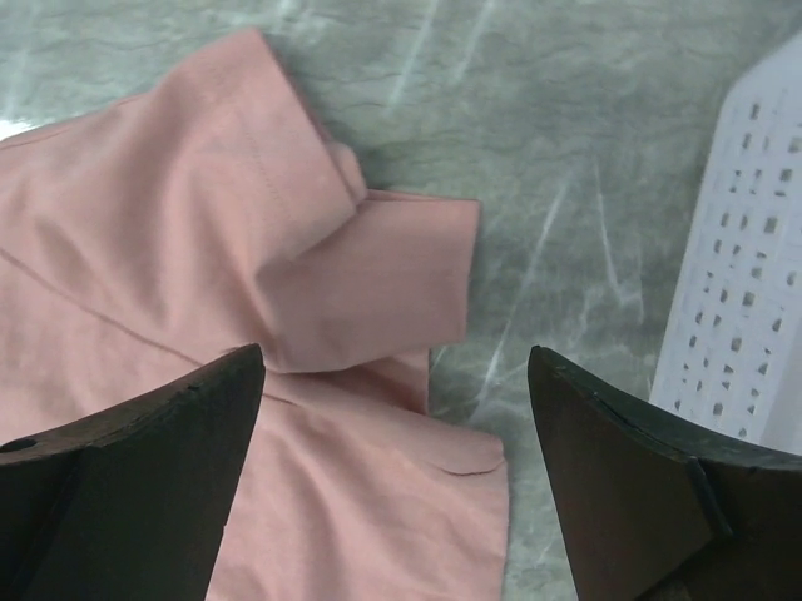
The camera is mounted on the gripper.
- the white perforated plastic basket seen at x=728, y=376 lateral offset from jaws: 13.1 centimeters to the right
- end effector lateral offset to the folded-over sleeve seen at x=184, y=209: 6.6 centimeters to the left
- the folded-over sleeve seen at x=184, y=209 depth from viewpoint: 15.4 centimeters
